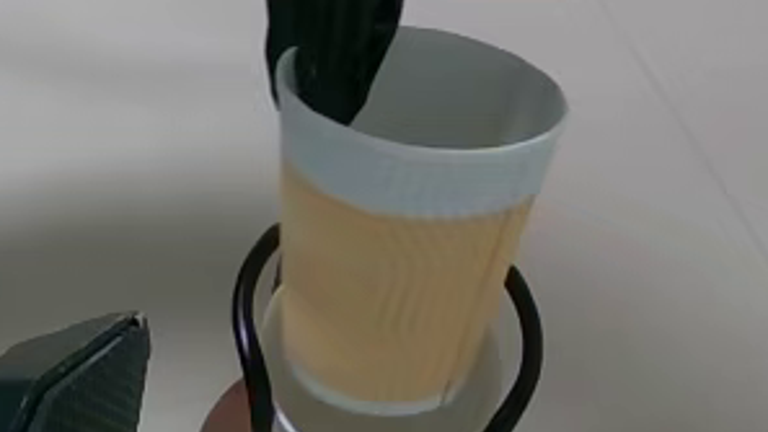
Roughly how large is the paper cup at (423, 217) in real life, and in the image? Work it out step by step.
Physical span ≈ 10.1 cm
Endpoints: (420, 29), (428, 409)
Span in pixels = sqrt((428 - 420)^2 + (409 - 29)^2) = 380 px
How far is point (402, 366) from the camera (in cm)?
26.5
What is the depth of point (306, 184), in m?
0.236
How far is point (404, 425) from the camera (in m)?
0.279
